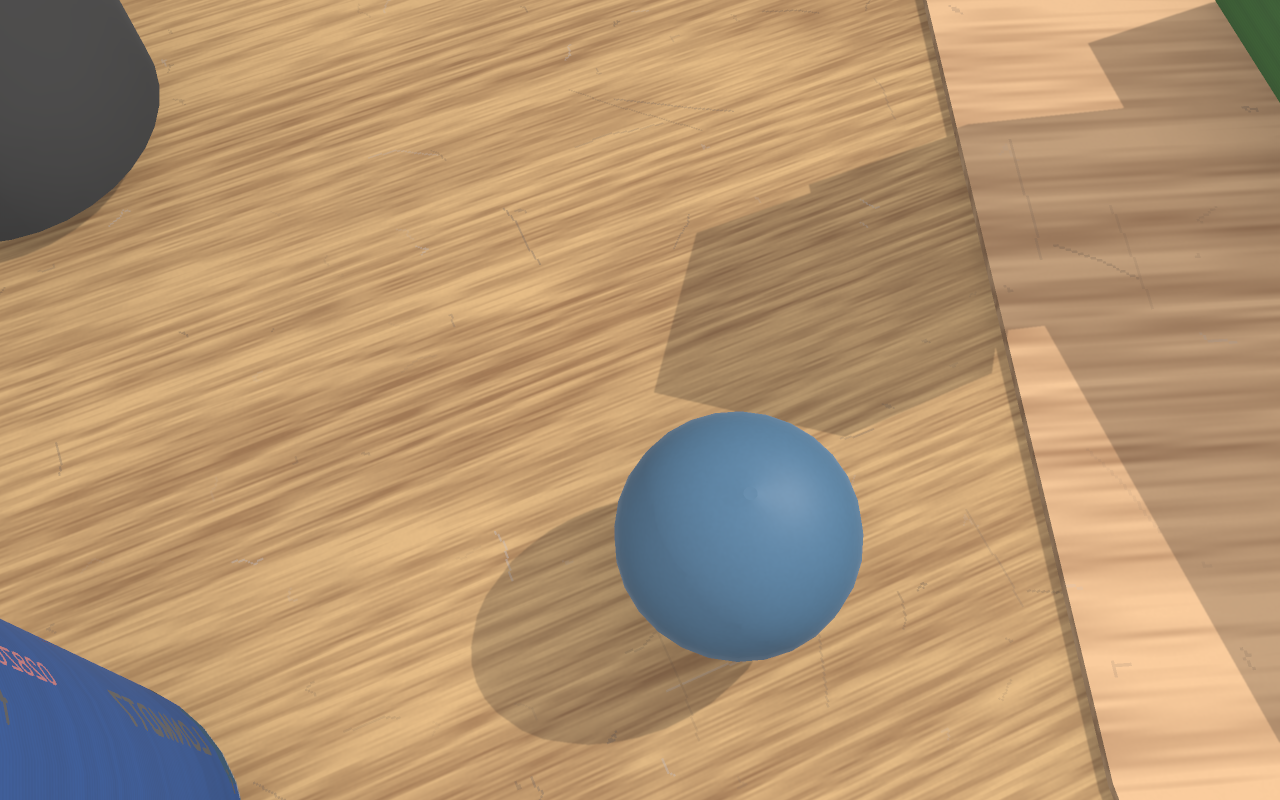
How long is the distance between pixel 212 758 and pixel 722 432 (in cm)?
10.0

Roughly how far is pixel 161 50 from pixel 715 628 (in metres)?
0.19

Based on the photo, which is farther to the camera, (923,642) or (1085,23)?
(1085,23)

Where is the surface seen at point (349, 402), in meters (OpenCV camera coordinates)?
(-0.059, 0.001, 0.229)

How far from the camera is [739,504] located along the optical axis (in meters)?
0.18

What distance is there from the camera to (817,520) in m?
0.18

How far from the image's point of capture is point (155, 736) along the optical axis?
0.17 meters

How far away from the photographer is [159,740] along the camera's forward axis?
16.6 cm

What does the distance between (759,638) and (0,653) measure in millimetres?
106

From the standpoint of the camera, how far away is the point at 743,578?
0.18m

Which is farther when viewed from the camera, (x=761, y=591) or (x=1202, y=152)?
(x=1202, y=152)

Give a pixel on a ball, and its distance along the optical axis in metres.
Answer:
[738,536], 0.175 metres

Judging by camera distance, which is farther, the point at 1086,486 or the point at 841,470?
the point at 1086,486

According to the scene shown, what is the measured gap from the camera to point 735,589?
0.18 m

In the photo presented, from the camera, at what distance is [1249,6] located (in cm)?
26.2

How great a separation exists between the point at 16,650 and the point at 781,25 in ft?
0.69

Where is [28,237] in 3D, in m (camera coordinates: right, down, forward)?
(-0.131, -0.035, 0.244)

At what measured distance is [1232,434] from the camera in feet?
0.74
